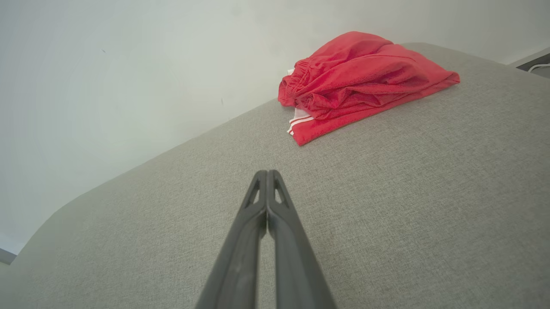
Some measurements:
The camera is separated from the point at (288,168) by 10 in.
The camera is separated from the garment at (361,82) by 9 in.
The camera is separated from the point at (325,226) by 7 in.
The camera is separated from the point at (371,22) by 20 in.
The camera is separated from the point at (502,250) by 5 in.
